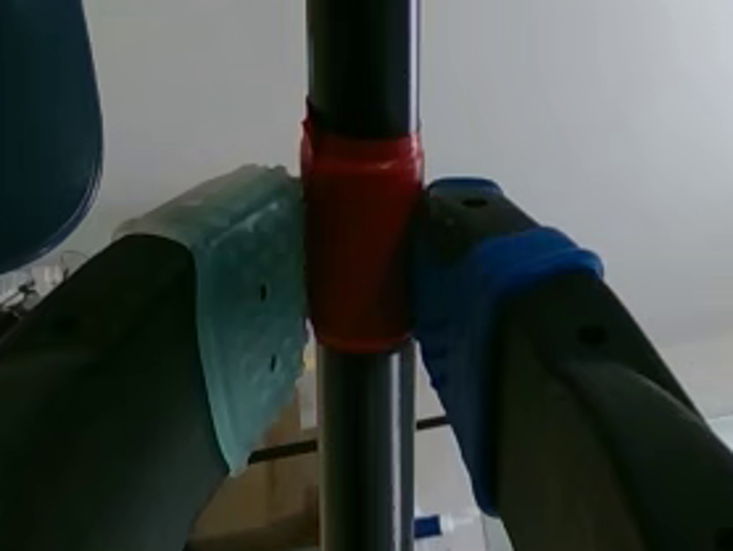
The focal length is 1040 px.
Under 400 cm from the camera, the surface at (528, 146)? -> yes
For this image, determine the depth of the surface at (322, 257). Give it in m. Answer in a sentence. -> Looking through the camera, the surface at (322, 257) is about 0.124 m away.
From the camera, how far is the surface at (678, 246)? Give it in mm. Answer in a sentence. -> Seen from the camera, the surface at (678, 246) lies at a depth of 2289 mm.
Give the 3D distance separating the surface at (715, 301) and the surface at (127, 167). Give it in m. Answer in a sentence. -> The segment joining the surface at (715, 301) and the surface at (127, 167) has a length of 1.458 m.
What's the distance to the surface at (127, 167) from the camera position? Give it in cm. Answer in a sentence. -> The surface at (127, 167) has a depth from the camera of 189.5 cm.
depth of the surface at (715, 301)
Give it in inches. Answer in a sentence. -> From the lens, the surface at (715, 301) is about 98.9 in away.
